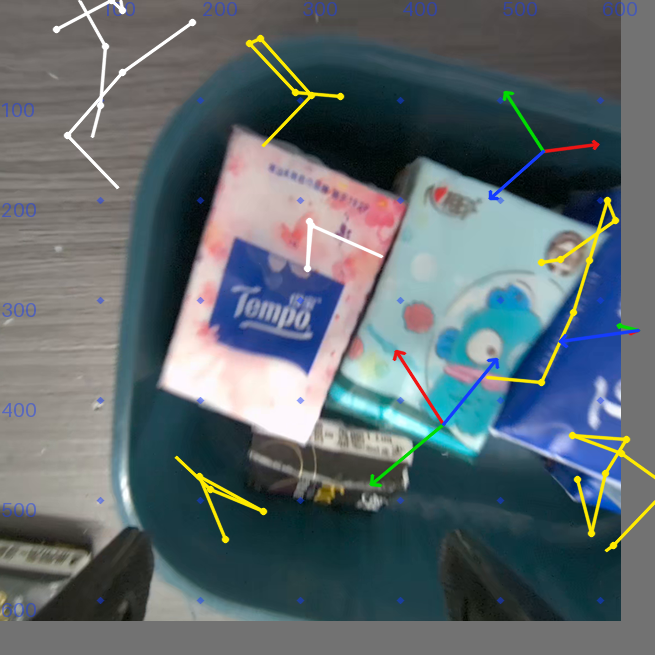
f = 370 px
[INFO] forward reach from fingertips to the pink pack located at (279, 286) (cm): 3.4
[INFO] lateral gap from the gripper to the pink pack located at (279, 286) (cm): left by 0.9
